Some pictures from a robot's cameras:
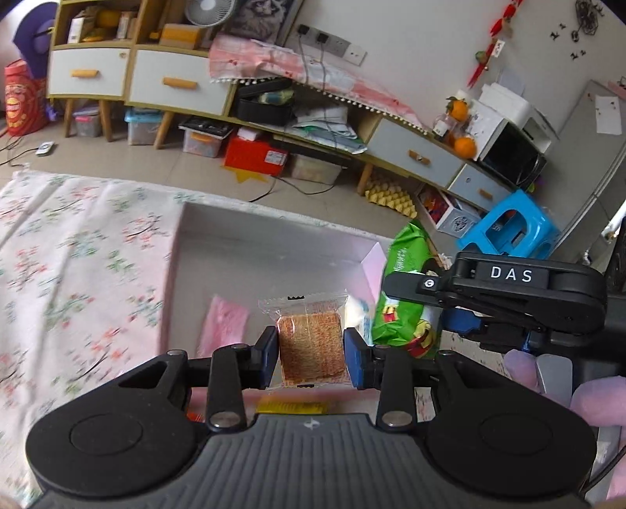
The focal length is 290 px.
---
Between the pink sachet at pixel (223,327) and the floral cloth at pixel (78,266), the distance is 0.13 m.
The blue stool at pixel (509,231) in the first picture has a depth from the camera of 1.11 m.
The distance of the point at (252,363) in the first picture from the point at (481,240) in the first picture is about 1.16 m.
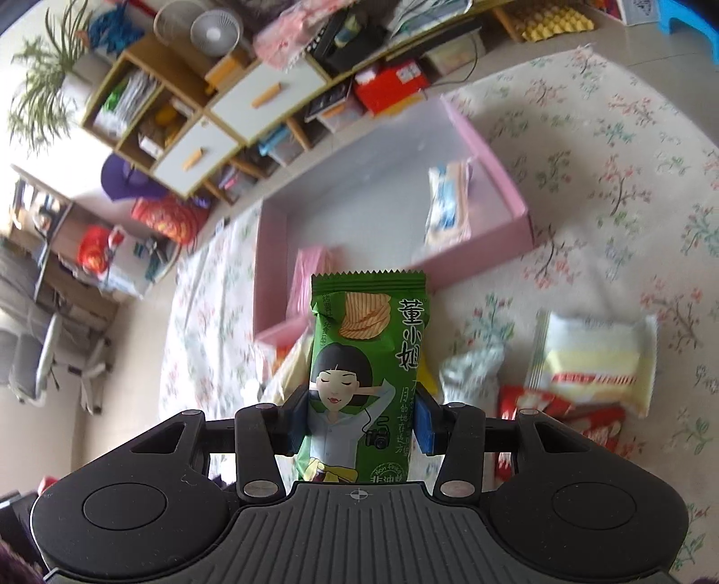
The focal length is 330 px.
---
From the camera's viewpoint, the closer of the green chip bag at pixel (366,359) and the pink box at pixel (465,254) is the green chip bag.
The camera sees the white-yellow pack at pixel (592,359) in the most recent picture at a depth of 0.16 m.
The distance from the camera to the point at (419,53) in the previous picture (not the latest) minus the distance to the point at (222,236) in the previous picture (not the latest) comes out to 0.52 m.
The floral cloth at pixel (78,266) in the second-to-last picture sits 0.18 m from the camera.
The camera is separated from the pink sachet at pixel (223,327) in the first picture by 0.18 m.
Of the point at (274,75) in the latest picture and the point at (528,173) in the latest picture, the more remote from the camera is the point at (274,75) in the latest picture.
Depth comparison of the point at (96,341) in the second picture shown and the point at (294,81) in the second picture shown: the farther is the point at (96,341) in the second picture shown.
